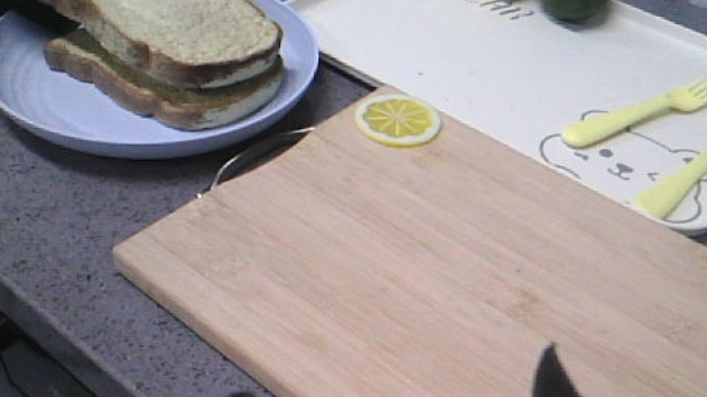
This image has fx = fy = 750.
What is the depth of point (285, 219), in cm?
42.7
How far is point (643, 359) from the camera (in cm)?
37.9
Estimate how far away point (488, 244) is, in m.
0.43
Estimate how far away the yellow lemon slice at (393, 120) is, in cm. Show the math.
Physical size ≈ 5.8 cm
Edges: (355, 120), (441, 120)
Apparent size = 441 − 355 = 86 px
Distance = focal length × physical size ÷ apparent size = 750 × 5.8 ÷ 86 = 50.6 cm
